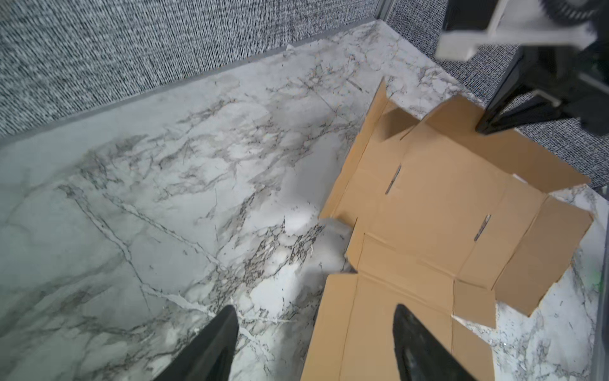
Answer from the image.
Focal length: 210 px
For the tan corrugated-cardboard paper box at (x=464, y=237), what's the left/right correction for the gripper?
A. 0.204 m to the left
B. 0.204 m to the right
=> B. 0.204 m to the right
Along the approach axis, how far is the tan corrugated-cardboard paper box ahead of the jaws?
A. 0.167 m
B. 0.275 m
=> A. 0.167 m
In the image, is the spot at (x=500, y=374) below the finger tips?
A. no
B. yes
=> B. yes
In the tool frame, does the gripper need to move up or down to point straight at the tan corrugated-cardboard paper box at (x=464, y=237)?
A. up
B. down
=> B. down
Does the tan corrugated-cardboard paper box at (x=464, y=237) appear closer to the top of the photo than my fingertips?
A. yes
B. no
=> A. yes
